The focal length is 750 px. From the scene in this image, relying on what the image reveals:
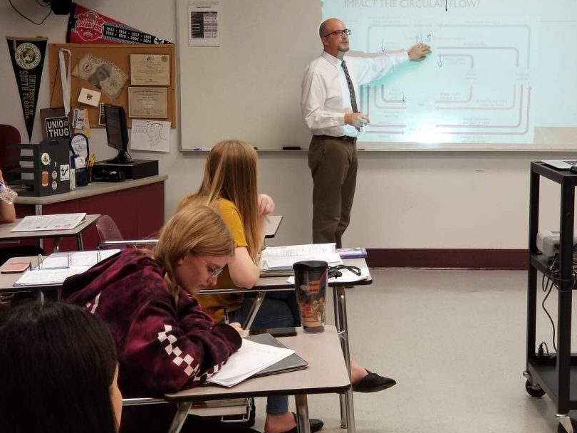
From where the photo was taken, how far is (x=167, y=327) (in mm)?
1646

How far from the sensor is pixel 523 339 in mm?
3895

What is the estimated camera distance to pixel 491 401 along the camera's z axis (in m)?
3.11

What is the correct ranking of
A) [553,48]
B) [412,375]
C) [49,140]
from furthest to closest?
[553,48]
[49,140]
[412,375]

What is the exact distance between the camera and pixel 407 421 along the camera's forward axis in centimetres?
293

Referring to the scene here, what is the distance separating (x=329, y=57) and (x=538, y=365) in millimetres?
2677

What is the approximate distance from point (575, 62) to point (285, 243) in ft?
7.89

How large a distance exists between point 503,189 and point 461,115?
24.4 inches

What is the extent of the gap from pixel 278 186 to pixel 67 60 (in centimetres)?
179

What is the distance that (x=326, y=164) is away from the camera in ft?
16.3

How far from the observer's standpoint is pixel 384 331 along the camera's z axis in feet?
13.2

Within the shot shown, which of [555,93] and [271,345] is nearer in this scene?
[271,345]

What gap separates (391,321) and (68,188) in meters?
2.03

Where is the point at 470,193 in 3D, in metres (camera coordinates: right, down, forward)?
(1.32, -0.17, 5.41)

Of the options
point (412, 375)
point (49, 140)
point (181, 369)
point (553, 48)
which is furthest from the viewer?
point (553, 48)

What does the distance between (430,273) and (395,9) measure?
188 centimetres

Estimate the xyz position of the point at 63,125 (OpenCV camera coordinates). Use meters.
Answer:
(-1.64, -0.66, 5.39)

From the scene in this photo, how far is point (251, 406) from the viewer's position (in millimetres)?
2810

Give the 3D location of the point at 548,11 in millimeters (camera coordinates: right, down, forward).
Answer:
(1790, -1408, 5150)

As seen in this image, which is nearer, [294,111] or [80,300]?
[80,300]

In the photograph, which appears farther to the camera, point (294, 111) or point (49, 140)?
point (294, 111)

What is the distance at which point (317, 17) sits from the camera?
5.24 m

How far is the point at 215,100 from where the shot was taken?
5375 millimetres
